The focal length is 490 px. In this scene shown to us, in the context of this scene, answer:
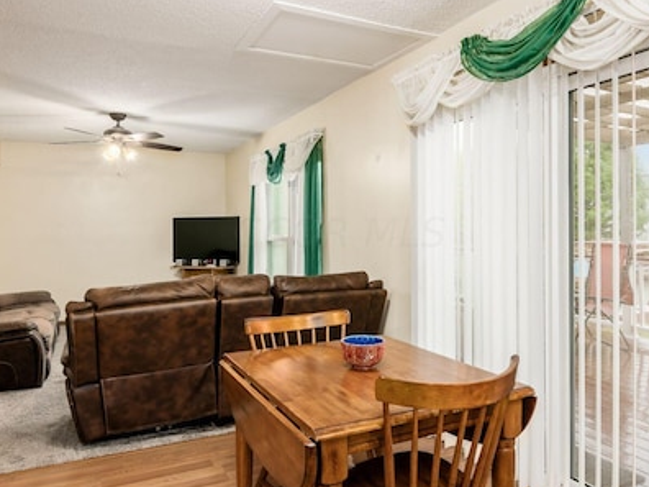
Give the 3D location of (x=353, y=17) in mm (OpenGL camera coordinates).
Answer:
(171, 1319, -2822)

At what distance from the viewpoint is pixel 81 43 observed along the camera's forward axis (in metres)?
3.25

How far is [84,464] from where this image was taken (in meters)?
2.81

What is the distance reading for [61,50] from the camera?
3.35 metres

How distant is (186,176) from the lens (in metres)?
7.43

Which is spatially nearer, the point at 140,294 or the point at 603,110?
the point at 603,110

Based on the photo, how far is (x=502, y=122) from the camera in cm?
250

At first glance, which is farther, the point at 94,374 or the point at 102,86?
the point at 102,86

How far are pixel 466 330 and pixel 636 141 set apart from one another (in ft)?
4.50

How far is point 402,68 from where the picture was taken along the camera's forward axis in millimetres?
3455

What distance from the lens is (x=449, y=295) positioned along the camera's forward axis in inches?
118

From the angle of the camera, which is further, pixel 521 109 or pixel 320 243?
pixel 320 243

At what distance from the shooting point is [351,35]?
3.07 meters

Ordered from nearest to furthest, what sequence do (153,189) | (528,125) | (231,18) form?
(528,125) → (231,18) → (153,189)

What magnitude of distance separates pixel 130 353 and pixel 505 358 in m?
2.13

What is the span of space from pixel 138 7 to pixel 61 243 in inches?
194

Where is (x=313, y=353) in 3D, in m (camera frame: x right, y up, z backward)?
(-0.04, -0.48, -2.16)

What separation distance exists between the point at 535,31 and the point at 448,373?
156cm

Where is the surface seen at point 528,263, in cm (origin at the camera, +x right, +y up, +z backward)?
(101, -10, -240)

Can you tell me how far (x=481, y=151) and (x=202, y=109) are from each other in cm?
321

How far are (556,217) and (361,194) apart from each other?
1914 millimetres

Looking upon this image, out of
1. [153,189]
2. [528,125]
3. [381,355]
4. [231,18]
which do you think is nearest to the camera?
[381,355]

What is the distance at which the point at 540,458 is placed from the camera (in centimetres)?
240
